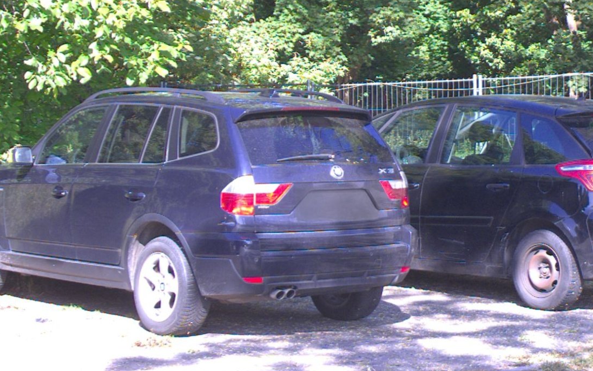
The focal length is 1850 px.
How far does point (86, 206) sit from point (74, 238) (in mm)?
302

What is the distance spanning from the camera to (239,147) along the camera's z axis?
40.6 feet

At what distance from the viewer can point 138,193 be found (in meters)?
12.7

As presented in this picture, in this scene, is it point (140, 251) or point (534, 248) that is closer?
point (140, 251)

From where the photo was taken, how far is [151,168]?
43.2ft

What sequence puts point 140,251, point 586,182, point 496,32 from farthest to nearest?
point 496,32 → point 586,182 → point 140,251

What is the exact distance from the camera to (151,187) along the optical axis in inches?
501

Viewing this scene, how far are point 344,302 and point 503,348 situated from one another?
1623mm

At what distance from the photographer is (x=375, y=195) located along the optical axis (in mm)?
12515

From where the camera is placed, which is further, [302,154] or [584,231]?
[584,231]

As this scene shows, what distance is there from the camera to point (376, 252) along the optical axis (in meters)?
12.6

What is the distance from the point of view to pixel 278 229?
40.0ft

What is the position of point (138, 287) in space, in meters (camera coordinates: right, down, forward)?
(-1.11, 0.72, 13.19)

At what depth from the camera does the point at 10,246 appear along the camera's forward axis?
14.5 meters

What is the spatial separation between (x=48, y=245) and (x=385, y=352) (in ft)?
10.6

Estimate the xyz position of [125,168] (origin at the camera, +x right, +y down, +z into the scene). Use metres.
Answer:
(-1.22, -0.12, 13.25)

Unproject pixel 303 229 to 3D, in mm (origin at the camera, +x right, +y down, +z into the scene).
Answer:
(47, 291, 12290)

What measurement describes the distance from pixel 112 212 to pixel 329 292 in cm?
188

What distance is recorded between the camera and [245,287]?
12.2 metres

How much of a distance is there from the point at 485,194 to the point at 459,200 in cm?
36

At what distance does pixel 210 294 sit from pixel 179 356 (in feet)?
1.93

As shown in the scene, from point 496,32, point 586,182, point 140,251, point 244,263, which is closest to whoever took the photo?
point 244,263

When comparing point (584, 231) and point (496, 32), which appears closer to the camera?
point (584, 231)
